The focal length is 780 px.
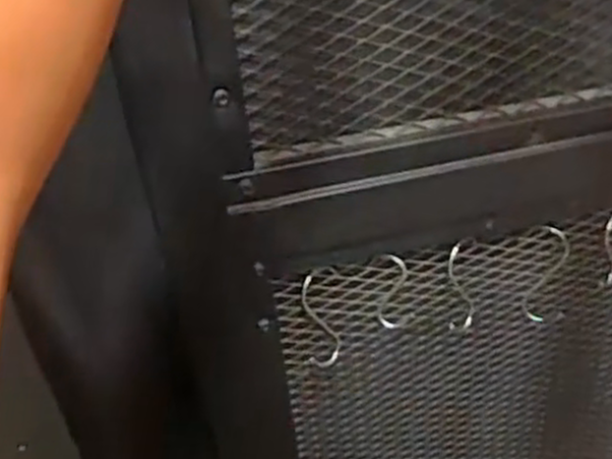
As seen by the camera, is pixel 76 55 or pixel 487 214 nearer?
pixel 76 55

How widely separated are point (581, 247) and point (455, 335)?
6.55 inches

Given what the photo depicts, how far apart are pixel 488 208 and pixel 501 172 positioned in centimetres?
4.4

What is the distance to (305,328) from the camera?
790 mm

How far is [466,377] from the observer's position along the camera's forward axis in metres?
0.92

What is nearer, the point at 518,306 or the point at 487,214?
the point at 487,214

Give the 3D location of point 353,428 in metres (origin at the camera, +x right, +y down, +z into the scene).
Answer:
(0.057, 0.238, 0.927)

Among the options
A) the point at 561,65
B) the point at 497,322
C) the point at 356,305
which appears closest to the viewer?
the point at 561,65

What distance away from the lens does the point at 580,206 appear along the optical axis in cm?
78.2

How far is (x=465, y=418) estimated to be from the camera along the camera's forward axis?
0.97 meters

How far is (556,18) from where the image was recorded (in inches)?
26.05

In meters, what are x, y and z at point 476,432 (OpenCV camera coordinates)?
(0.218, 0.259, 0.981)

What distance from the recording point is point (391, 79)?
657 mm

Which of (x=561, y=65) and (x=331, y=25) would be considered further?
(x=561, y=65)

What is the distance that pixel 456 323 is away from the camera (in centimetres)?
84.3

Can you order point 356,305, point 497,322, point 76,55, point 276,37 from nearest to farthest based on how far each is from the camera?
point 76,55, point 276,37, point 356,305, point 497,322

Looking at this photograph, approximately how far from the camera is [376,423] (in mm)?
932

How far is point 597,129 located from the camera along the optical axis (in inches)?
27.57

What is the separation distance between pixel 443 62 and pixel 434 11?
45 mm

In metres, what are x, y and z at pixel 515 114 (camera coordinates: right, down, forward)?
(0.186, -0.103, 0.697)

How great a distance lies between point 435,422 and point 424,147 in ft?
1.35

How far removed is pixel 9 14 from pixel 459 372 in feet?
2.55

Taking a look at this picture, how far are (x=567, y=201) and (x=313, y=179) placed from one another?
0.883 ft
